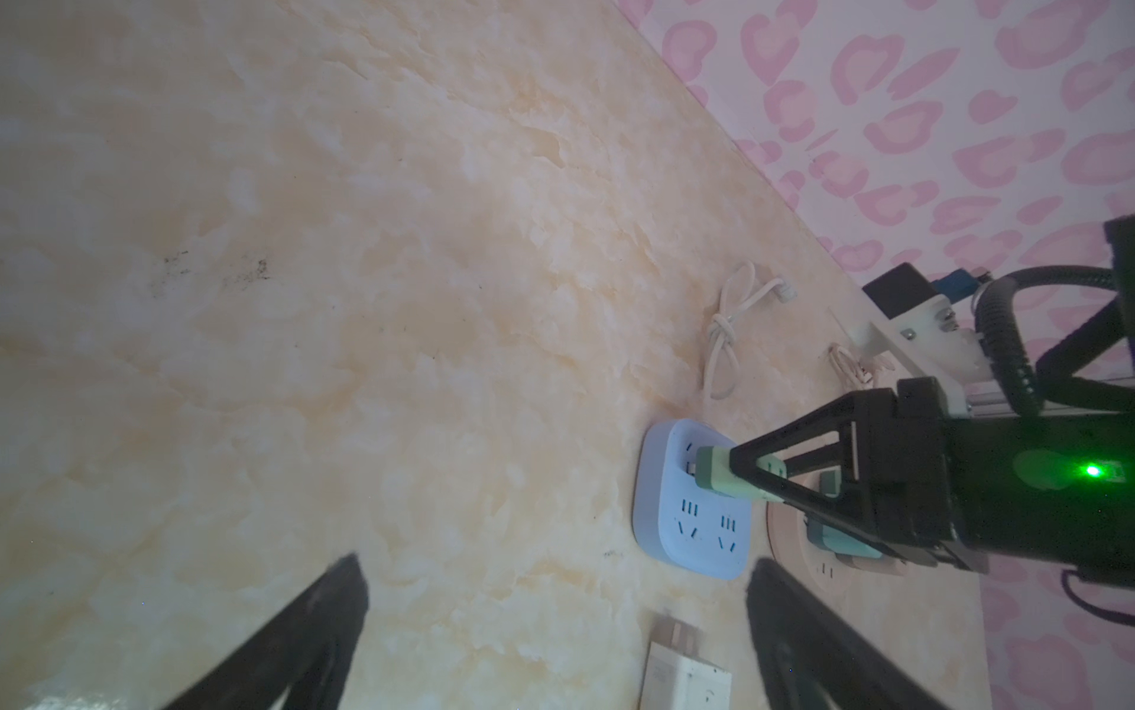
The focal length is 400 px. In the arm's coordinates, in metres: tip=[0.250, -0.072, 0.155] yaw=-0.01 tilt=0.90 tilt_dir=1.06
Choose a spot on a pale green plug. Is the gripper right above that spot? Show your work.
Pale green plug: at (715, 477)
Where the gripper would land: (405, 528)
Error right in the image ~ 0.189 m
Error up in the image ~ 0.024 m
Image right, in the arm's axes = (cos(yaw), sin(yaw)) = (cos(-0.01), sin(-0.01)) = (1.000, -0.010)
Image up, in the arm's axes = (-sin(yaw), cos(yaw)) = (0.010, 1.000)
Move = error right * image right + error up * image up = 0.189 * (1.000, -0.010) + 0.024 * (0.010, 1.000) = (0.189, 0.022) m
Goal = tip + move = (0.250, -0.072) + (0.189, 0.022) = (0.439, -0.050) m
Distance to move = sqrt(0.189**2 + 0.022**2) = 0.190 m
Lined up (within 0.02 m)? 0.190 >= 0.02, so no
